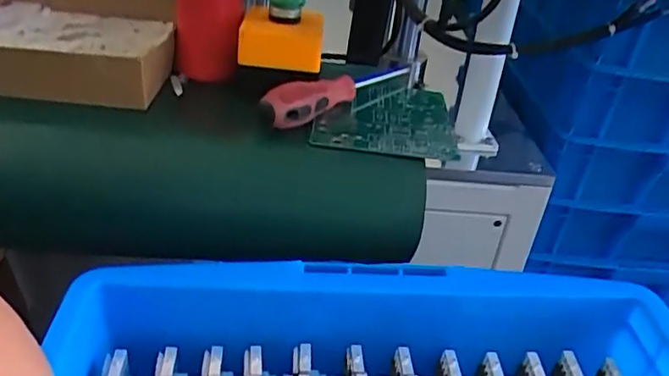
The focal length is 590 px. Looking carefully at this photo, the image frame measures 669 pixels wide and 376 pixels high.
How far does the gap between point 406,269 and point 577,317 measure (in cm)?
13.4

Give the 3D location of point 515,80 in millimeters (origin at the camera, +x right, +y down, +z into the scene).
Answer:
(253, -150, 828)

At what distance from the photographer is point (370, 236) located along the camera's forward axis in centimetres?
46.5

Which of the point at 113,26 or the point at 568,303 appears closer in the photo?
the point at 568,303

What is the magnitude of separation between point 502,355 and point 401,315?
8.4 cm

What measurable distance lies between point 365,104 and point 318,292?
0.763 ft

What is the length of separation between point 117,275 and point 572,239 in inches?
32.12

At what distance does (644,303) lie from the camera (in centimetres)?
44.1

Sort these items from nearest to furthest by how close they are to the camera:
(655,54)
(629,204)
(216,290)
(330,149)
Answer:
1. (216,290)
2. (330,149)
3. (655,54)
4. (629,204)

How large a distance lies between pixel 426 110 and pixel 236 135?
0.642 feet

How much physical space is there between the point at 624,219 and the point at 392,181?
63.0cm

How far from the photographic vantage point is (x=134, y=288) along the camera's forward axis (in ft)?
1.351

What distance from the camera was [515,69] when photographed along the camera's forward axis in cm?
77.9

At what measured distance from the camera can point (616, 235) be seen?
3.200 feet

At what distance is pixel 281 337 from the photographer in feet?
1.396

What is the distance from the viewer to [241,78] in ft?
1.716

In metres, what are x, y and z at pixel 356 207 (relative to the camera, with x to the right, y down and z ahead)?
(0.018, 0.016, 0.465)

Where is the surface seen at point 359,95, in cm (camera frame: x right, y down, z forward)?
(2.6, -9.6, 61.5)

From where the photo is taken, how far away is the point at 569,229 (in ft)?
3.234

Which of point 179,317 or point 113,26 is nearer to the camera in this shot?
point 179,317

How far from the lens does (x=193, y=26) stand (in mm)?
540

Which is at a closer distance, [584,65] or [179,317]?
[179,317]

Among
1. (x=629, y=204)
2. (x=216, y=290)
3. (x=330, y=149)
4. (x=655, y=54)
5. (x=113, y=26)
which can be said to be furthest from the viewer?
(x=629, y=204)
